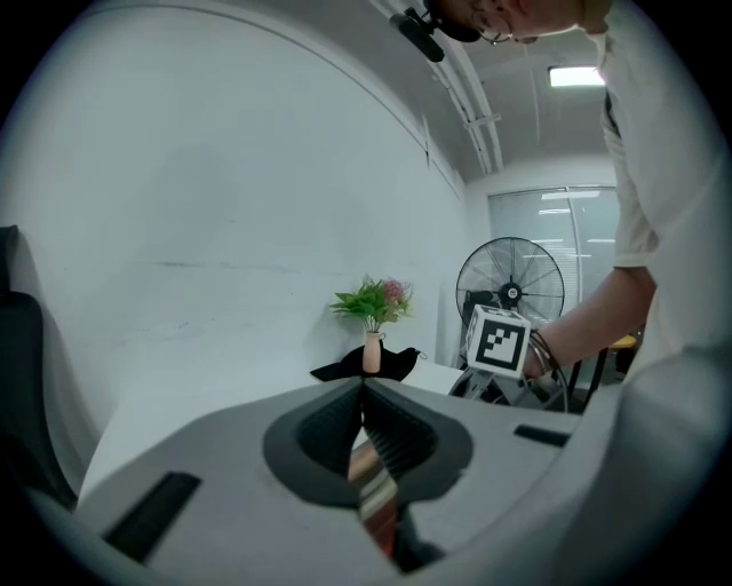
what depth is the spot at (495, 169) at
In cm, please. ~174.3 cm.
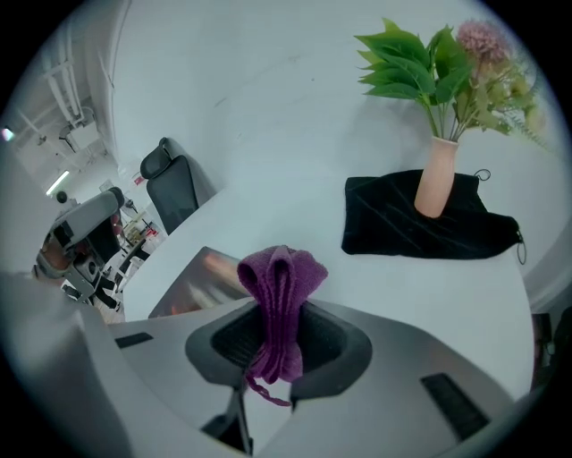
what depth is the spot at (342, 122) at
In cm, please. ~23.8 cm.
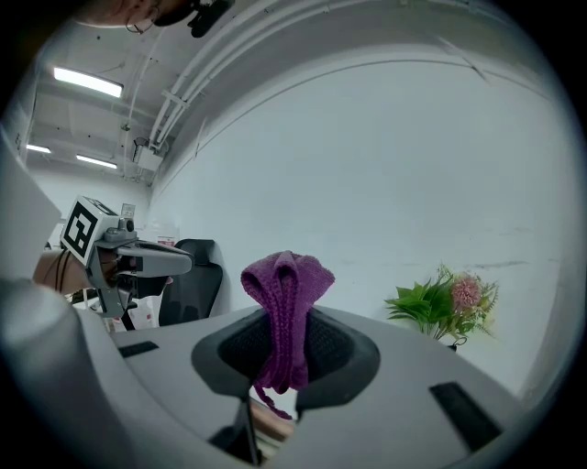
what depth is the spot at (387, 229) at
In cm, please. ~37.0 cm.
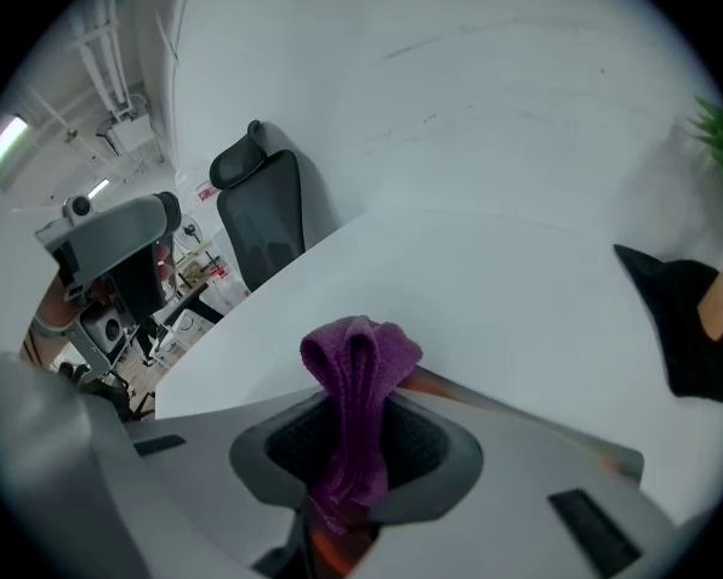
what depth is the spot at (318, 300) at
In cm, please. ~23.5 cm.
